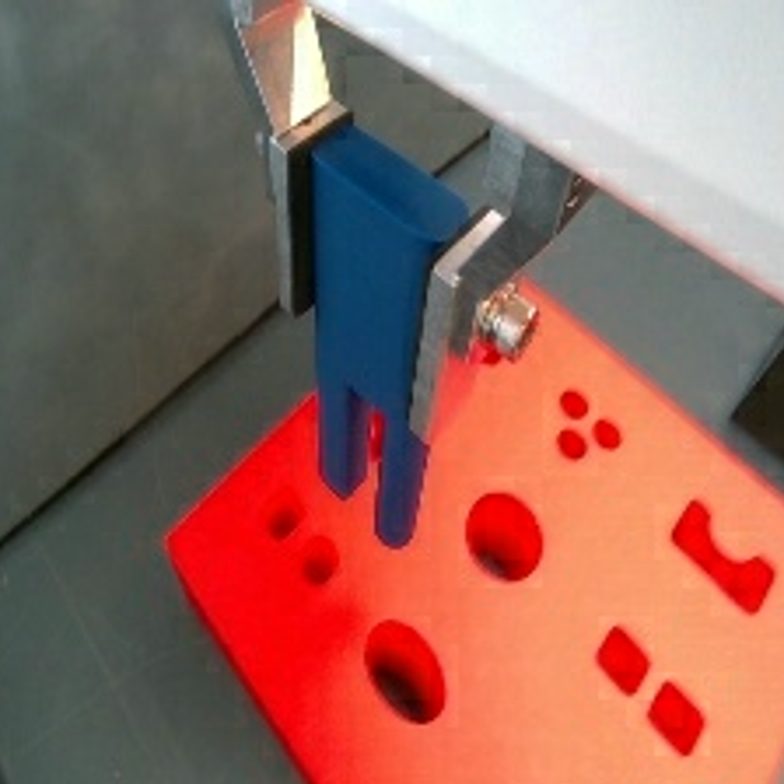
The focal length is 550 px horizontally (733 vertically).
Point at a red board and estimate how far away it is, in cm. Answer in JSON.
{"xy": [582, 649], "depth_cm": 23.3}
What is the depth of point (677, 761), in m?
0.21
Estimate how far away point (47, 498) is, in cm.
30.9
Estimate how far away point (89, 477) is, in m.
0.32
